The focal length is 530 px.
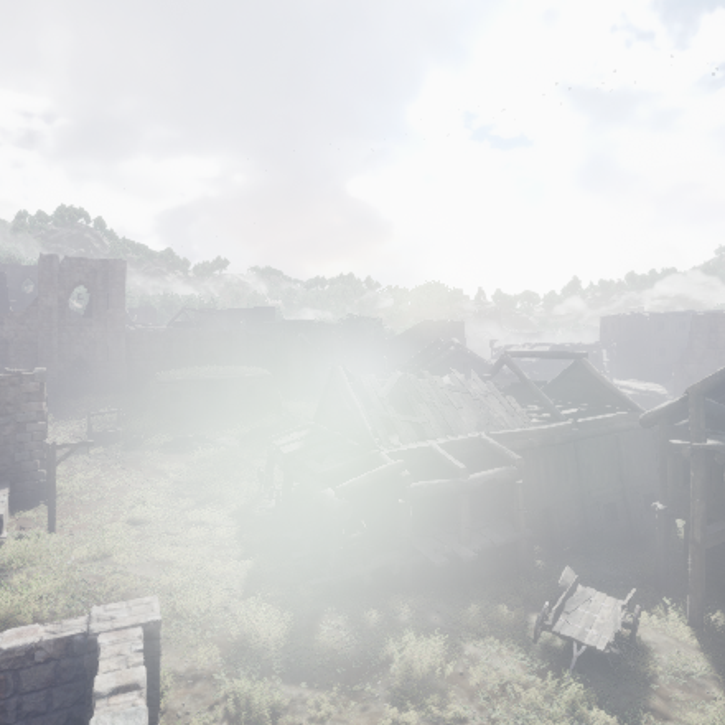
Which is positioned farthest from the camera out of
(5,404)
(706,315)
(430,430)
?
(706,315)

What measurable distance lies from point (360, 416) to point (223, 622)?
9.06 m

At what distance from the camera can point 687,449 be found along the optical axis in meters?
15.2

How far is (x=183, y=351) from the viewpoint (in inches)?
1839

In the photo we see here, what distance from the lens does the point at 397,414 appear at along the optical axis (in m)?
22.4

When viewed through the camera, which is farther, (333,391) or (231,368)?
(231,368)

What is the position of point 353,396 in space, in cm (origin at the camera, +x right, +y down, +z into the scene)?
(-31, 141, 2268)

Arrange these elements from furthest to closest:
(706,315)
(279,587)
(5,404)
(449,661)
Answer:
(706,315), (5,404), (279,587), (449,661)

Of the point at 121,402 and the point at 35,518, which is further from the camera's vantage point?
the point at 121,402

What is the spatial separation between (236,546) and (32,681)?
10407mm

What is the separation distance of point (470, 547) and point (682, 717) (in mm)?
7203

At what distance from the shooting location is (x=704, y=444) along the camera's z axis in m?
15.1

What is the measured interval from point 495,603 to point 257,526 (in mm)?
10838

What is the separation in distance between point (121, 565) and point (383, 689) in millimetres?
9473

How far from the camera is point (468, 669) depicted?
44.6 feet

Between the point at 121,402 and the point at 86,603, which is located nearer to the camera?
the point at 86,603

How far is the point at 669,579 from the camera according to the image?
65.6ft

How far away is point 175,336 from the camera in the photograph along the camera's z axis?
46.6 meters

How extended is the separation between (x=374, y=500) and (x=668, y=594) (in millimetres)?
11014

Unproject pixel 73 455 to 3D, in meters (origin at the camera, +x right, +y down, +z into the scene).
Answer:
(-16.46, 5.27, 31.77)

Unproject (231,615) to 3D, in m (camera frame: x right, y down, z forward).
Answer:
(-3.53, 6.91, 15.20)

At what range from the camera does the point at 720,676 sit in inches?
535

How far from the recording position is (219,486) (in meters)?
27.0
